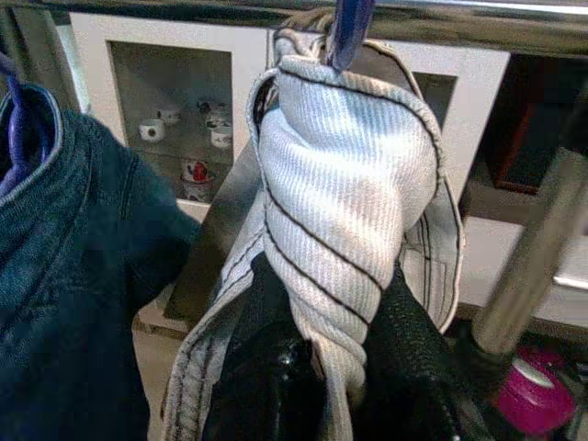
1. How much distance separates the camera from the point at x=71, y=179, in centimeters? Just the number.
19.6
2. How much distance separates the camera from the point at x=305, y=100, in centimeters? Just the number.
6.3
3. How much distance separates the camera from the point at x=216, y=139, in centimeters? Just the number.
78.1
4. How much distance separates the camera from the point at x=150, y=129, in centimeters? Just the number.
79.1
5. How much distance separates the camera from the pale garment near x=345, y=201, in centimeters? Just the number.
5.8
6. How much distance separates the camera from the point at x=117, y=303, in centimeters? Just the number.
23.9
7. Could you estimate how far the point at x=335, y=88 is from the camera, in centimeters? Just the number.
6.0
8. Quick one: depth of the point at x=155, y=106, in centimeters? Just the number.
87.5
